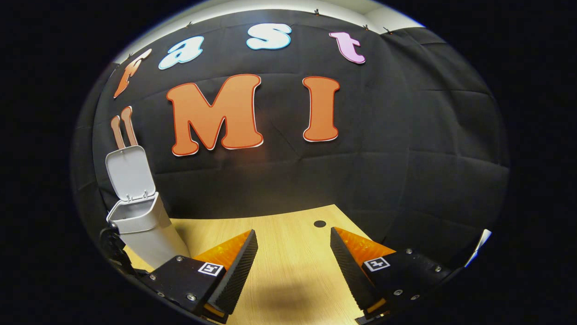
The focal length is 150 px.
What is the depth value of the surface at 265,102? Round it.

About 41 cm

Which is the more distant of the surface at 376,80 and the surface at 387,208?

The surface at 387,208

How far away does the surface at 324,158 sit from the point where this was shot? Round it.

About 51 cm

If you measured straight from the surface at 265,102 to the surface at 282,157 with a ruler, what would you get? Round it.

About 20 cm

